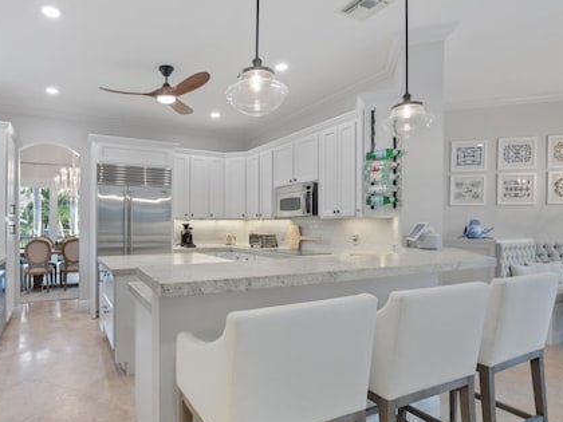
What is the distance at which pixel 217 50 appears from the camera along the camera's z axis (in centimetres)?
347

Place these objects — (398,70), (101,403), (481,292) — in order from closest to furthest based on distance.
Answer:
(481,292)
(101,403)
(398,70)

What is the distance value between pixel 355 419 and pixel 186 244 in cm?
481

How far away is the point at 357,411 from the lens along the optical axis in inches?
48.7

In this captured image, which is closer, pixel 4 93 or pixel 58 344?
pixel 58 344

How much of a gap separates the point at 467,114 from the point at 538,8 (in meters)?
2.29

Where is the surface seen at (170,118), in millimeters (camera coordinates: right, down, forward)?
(-1796, -1463, 5463)

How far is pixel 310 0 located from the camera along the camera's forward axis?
9.26 feet

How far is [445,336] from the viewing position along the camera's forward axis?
1.47 metres

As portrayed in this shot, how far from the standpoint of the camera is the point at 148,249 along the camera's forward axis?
4.77m

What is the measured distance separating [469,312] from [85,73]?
415cm

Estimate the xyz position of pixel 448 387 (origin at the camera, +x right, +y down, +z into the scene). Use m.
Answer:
(0.66, 0.73, 1.53)

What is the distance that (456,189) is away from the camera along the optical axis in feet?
17.9

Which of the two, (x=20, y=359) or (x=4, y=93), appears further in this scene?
(x=4, y=93)

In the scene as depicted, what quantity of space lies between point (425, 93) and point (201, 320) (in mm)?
2919

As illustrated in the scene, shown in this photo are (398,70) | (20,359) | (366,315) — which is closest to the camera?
(366,315)

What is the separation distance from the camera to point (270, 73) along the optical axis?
2.14 meters

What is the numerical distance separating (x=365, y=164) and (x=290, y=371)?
309cm

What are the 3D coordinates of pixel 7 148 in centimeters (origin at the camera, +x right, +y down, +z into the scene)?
(-330, -76, 379)

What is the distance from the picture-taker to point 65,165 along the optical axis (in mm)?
7223

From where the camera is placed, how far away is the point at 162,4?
2.71m

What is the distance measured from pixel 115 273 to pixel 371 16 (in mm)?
2909
